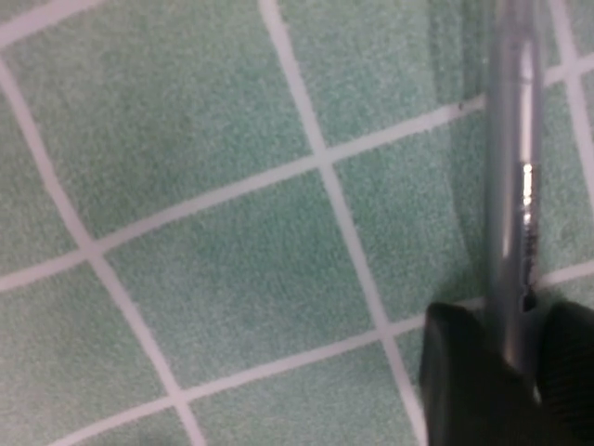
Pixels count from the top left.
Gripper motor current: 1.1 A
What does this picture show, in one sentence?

It shows a gripper with dark fingers holding a slim grey pen-like object over a green surface with a pale grid.

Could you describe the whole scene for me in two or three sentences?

A slim, shiny grey rod that looks like a pen is held at its lower end by dark gripper fingers on the right side of the view. Beneath it is a green surface marked with a grid of pale lines. The rod casts a soft shadow on the surface.

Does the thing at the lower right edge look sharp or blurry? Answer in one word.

Blurry

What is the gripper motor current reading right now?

1.1 A

Measure how far the point at (245, 235) and the grey pen located at (515, 185) are from each other. I need it in meters. Reply in plain English.

approx 0.047 metres

How far from the camera would you say the point at (153, 277) is in meters? Reply in plain English.

0.104 metres from the camera.

